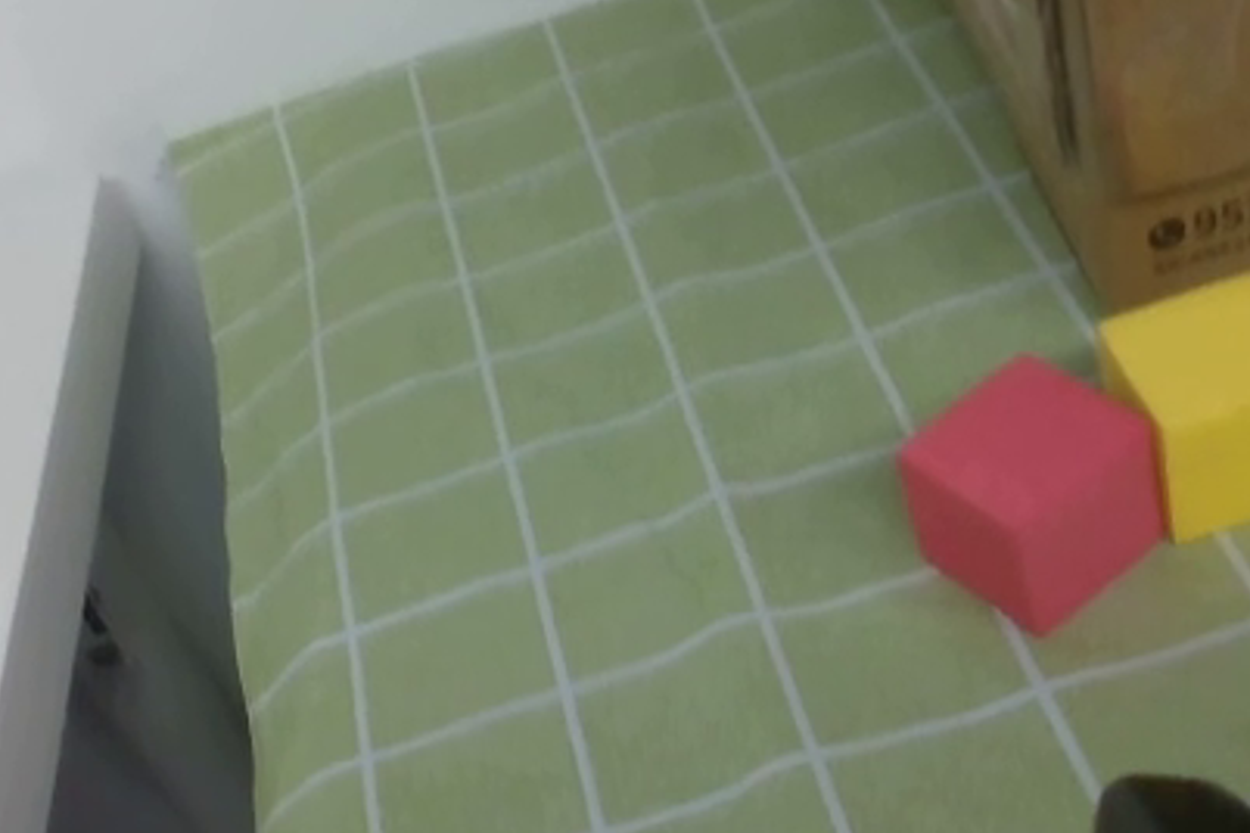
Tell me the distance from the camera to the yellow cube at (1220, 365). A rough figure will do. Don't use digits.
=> Forty-two centimetres
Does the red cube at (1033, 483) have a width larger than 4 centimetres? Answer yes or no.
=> Yes
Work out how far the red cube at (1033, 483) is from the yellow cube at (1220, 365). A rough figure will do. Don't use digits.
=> Five centimetres
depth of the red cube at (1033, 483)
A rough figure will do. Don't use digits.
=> Forty-one centimetres
